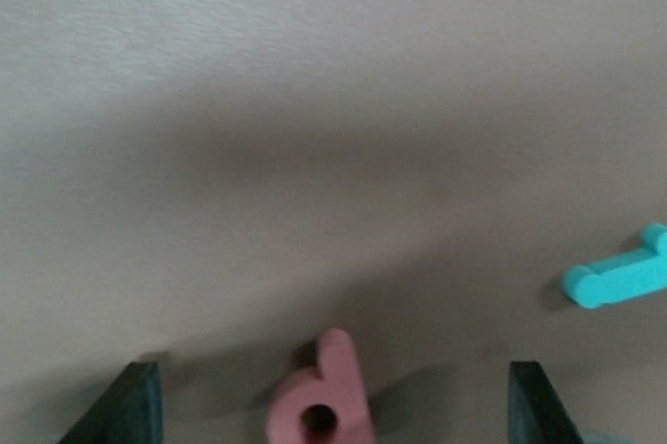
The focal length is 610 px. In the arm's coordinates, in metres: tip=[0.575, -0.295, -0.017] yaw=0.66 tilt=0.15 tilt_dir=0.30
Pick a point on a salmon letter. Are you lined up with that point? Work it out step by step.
Salmon letter: at (320, 418)
Where the gripper would land: (335, 376)
Gap right in the image ≈ -0.005 m
Gap up in the image ≈ -0.009 m
Image right, in the arm's axes = (cos(yaw), sin(yaw)) = (cos(0.66), sin(0.66)) = (0.790, 0.613)
Image up, in the arm's axes = (-sin(yaw), cos(yaw)) = (-0.613, 0.790)
Move = gap right × image right + gap up × image up = -0.005 × (0.790, 0.613) + (-0.009) × (-0.613, 0.790) = (0.002, -0.010) m
Goal = tip + move = (0.575, -0.295) + (0.002, -0.010) = (0.577, -0.305) m
Distance to move = √(0.002² + (-0.010)²) = 0.010 m
Lined up (within 0.02 m)? 0.010 < 0.02, so yes
